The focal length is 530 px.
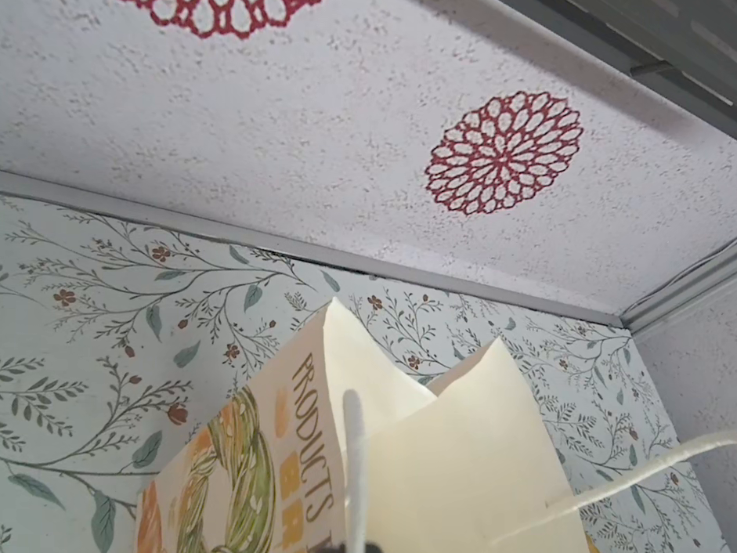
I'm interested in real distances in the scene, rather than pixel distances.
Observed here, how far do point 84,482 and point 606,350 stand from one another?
2.335 feet

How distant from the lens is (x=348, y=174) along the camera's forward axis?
22.09 inches

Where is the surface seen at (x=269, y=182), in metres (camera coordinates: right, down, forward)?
(-0.106, -0.091, 0.546)

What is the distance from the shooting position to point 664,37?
34.7 cm

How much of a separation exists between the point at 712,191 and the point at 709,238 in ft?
0.376

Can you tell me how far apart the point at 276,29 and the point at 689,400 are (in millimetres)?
808

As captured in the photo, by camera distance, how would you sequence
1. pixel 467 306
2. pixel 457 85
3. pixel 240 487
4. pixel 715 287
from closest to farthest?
pixel 240 487 → pixel 457 85 → pixel 467 306 → pixel 715 287

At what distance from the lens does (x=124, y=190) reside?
1.697ft

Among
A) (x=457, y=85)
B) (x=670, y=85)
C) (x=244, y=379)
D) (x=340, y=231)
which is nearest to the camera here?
(x=670, y=85)

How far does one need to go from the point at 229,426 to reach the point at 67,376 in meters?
0.204

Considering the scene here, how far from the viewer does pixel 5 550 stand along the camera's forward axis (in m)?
0.319

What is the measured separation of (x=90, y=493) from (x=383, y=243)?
1.350ft

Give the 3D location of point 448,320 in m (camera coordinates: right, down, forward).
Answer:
(0.095, 0.051, 0.653)

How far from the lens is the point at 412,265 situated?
715mm

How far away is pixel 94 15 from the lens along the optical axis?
0.381m

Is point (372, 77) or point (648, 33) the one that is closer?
point (648, 33)

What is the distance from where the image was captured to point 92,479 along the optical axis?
1.193 ft

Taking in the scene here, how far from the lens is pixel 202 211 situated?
0.560 m

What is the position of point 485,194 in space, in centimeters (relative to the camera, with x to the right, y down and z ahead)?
(13.5, -9.1, 62.8)

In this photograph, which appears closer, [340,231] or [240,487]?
[240,487]

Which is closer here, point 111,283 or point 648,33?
point 648,33

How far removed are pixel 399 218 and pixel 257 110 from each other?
8.74 inches

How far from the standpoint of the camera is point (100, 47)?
0.402m
